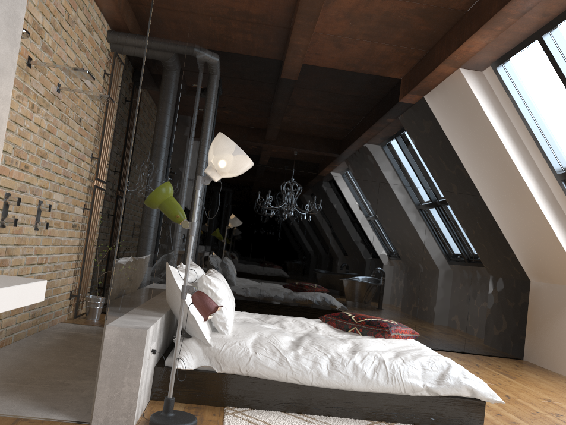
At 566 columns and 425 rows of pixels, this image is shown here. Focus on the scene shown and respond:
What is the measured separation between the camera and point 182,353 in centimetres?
316

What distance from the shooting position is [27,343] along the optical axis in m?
4.25

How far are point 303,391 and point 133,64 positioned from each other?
4.78m

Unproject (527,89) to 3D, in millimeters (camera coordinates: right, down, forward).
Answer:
(2457, -1234, 5275)

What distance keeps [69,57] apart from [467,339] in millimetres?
5505

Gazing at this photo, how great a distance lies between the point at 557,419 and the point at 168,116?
3616 mm

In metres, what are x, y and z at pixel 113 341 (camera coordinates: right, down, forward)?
(-0.86, 0.65, 2.67)

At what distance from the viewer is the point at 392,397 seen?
129 inches

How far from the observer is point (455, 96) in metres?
6.06

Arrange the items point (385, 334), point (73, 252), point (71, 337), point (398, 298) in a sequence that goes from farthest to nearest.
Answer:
point (398, 298) → point (73, 252) → point (71, 337) → point (385, 334)

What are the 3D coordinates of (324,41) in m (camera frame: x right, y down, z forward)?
(0.47, -1.91, 5.91)

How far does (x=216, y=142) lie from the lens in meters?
2.83

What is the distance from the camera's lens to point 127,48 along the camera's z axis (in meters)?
5.80

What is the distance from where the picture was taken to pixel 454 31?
5.10 metres

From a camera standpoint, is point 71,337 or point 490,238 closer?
point 71,337

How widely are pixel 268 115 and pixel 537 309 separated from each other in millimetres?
4120

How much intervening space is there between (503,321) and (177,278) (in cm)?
496

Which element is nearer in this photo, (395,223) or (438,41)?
(438,41)

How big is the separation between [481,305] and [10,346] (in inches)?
209

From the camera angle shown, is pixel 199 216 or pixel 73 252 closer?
pixel 73 252

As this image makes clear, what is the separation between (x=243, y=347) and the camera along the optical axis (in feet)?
10.7

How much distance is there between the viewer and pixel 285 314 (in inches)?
254

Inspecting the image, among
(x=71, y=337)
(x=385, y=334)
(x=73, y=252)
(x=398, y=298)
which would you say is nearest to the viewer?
(x=385, y=334)
